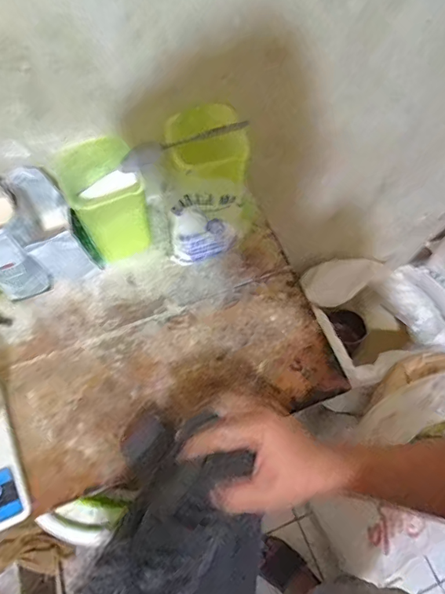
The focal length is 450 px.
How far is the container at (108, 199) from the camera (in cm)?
62.3
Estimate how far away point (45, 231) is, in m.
0.575
